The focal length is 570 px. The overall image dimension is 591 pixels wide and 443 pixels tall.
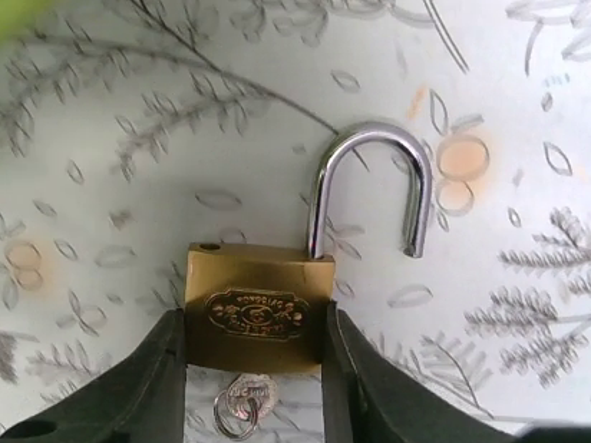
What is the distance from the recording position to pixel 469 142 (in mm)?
144

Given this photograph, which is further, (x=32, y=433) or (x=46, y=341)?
(x=46, y=341)

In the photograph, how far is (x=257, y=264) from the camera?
13.7 cm

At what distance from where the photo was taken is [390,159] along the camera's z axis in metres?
0.144

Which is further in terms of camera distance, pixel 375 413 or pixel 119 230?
pixel 119 230

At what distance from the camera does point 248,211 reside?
5.73 inches

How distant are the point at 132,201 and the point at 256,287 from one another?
3.9cm

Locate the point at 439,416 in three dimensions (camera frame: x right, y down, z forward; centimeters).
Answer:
(2.1, 2.8, 8.0)

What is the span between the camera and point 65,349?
153mm

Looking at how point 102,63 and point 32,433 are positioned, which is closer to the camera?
point 32,433

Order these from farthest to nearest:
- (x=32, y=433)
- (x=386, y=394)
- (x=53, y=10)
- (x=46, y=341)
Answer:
(x=46, y=341) → (x=53, y=10) → (x=386, y=394) → (x=32, y=433)

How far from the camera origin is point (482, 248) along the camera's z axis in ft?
0.498

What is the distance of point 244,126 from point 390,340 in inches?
2.80

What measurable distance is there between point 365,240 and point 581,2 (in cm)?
7.5

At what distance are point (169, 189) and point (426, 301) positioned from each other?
75 mm

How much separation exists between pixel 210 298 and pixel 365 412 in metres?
0.063

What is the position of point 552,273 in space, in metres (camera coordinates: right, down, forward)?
(0.069, 0.014, 0.155)

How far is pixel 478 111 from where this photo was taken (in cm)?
14.2

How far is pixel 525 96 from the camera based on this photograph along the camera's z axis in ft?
0.466

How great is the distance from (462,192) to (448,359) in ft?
0.157

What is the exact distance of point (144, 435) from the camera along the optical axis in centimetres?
7.8

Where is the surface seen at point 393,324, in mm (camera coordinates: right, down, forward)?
(27, 29, 156)

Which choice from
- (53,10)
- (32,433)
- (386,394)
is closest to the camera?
(32,433)
